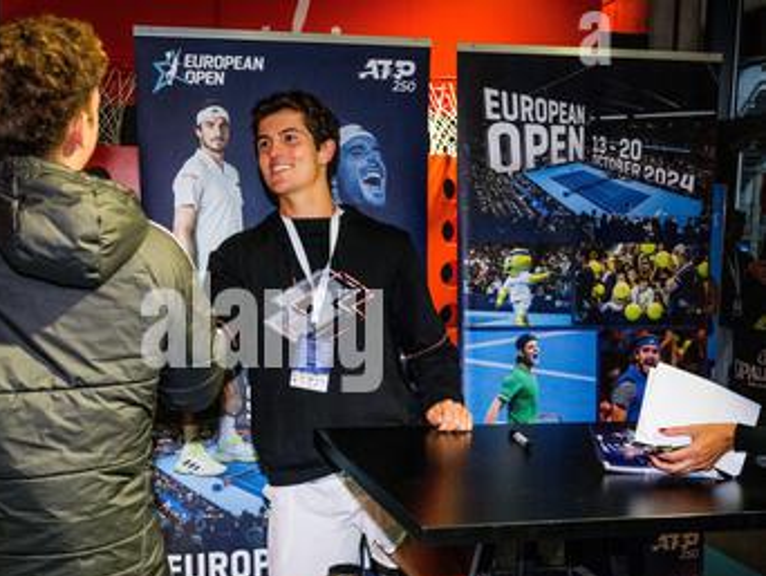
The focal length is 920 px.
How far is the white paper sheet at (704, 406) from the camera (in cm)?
182.2
